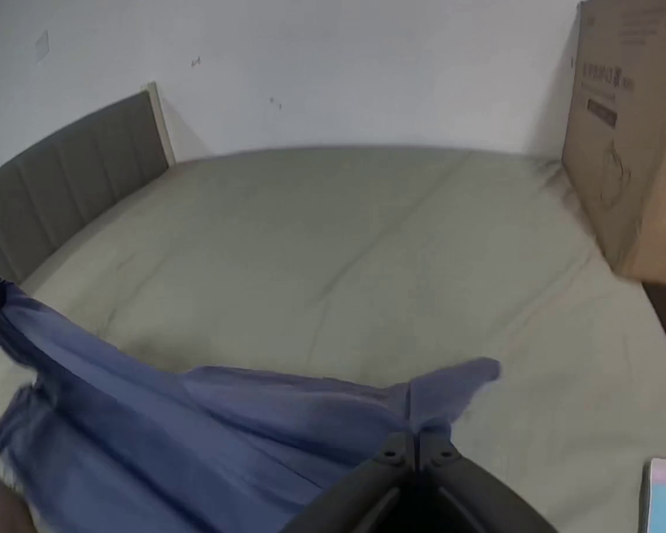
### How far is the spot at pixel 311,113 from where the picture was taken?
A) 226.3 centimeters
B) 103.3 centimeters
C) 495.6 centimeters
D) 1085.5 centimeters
B)

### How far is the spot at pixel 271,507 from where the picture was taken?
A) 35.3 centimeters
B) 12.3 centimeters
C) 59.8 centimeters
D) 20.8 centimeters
D)

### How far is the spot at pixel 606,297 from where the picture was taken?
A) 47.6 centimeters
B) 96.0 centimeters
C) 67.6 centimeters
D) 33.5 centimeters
D)

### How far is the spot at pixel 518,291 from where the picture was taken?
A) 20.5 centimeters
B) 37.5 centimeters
B)

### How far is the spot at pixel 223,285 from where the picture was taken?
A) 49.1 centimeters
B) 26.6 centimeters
A)

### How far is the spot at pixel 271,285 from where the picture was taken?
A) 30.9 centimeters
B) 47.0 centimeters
B)

